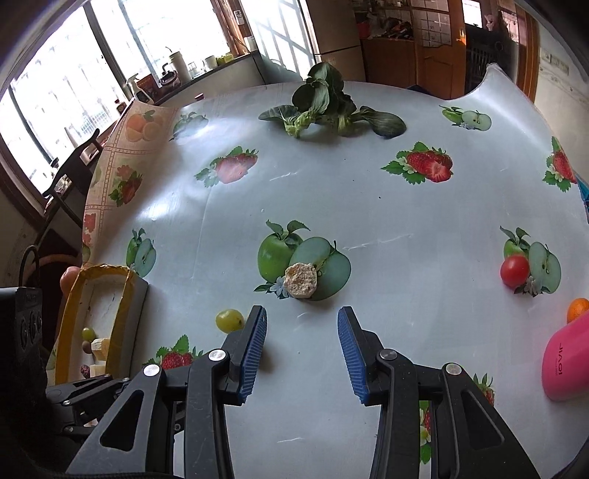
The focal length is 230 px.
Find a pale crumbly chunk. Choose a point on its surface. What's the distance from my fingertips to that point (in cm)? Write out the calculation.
Where the fingertips would meet: at (302, 316), depth ≈ 12.9 cm
Pale crumbly chunk: at (299, 276), depth ≈ 19.1 cm
Ahead = object depth - fingertip depth = 19.1 - 12.9 = 6.2 cm
Right of the fingertips ≈ -0.2 cm
Down from the fingertips ≈ -1.7 cm
Distance = √(ahead² + right² + down²) = √(6.2² + (-0.2)² + (-1.7)²) = 6.4 cm
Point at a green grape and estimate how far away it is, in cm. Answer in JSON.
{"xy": [230, 320], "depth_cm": 18.6}
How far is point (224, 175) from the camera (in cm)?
28.2
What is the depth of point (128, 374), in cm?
18.6
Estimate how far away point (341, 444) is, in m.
0.12
